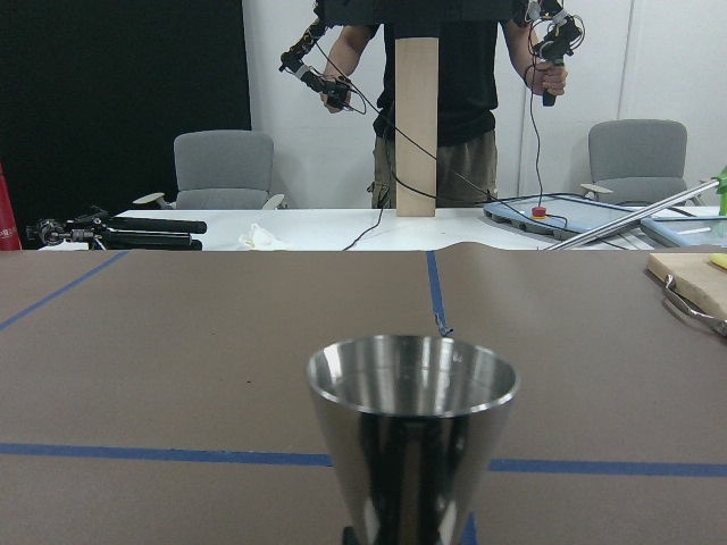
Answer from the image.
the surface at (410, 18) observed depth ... 1124 millimetres.
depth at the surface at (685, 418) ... 332 millimetres.
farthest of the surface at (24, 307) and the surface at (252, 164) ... The surface at (252, 164).
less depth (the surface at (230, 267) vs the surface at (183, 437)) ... The surface at (183, 437).
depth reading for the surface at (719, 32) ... 2254 millimetres.
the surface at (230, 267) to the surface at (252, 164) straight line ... 1720 millimetres.
